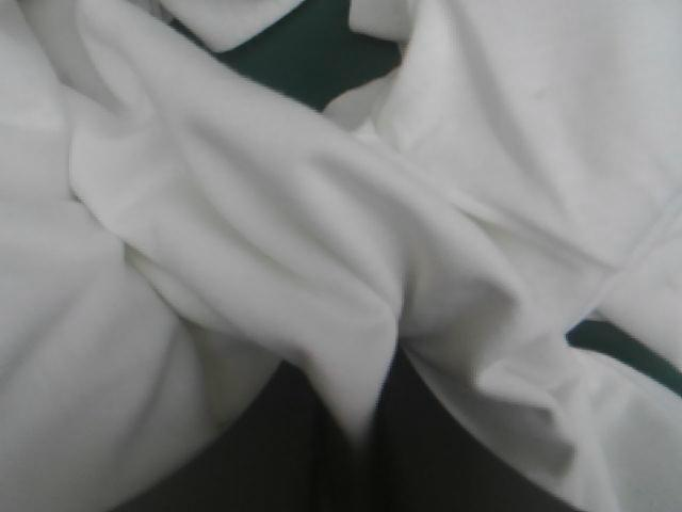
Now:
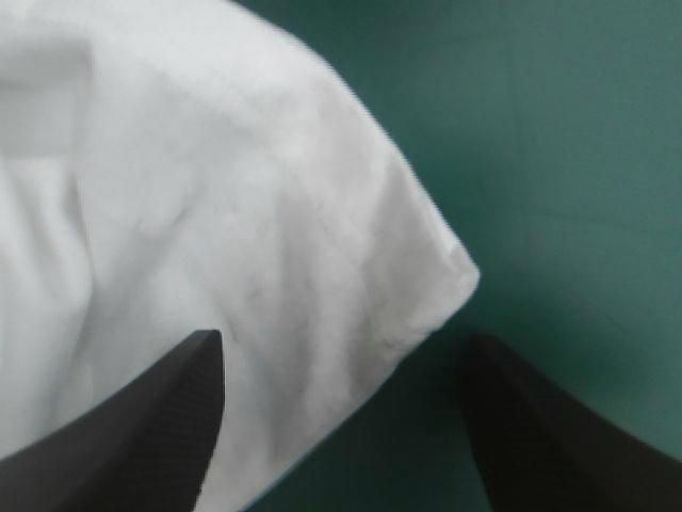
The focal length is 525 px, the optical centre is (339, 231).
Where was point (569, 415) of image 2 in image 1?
on the gripper
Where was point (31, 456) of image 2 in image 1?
on the gripper
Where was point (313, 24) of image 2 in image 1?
out of view
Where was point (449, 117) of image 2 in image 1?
out of view
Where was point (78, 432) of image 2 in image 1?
on the gripper
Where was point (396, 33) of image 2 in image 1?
out of view
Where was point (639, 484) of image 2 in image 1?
on the gripper
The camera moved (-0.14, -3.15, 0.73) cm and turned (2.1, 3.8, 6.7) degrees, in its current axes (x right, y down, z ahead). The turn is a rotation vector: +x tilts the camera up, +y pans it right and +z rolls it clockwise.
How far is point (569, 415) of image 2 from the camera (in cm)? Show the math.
Same point in image 1: it moves with the camera, so can't triangulate
Estimated depth ~ 8.5 cm
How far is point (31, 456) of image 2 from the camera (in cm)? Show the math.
Same point in image 1: it moves with the camera, so can't triangulate
Estimated depth ~ 7.1 cm
